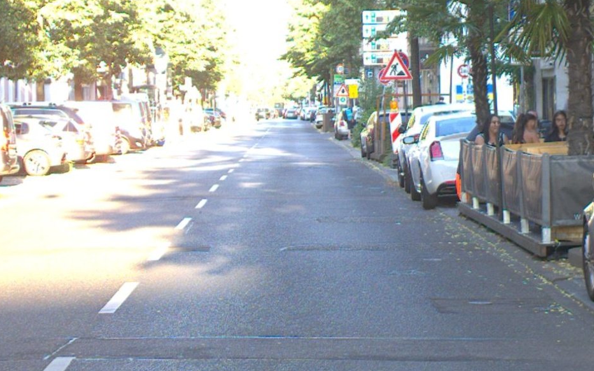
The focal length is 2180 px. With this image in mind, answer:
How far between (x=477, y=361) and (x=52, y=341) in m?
3.02

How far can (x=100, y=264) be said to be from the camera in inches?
886

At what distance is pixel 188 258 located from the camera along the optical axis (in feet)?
76.3

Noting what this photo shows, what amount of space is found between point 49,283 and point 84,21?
59.2 m

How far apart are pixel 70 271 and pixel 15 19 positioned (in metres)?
45.4

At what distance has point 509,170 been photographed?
2658 cm

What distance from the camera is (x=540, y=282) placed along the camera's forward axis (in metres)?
19.7

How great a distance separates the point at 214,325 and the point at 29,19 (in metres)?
41.3

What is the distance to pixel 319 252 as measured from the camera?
24.1m

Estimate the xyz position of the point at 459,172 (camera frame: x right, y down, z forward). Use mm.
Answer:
(2555, -210, 34141)

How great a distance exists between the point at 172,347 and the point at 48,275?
663cm

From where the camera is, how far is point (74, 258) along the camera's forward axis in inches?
935

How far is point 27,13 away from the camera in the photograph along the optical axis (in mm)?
56132

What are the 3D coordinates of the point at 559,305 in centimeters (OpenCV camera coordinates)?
(214, 97, 1780)

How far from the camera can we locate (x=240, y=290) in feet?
62.5

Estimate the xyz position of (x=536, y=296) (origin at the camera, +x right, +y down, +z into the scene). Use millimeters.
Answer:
(2025, 937, 18456)

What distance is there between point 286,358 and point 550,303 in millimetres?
4339

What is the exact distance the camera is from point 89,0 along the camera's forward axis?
65383 millimetres
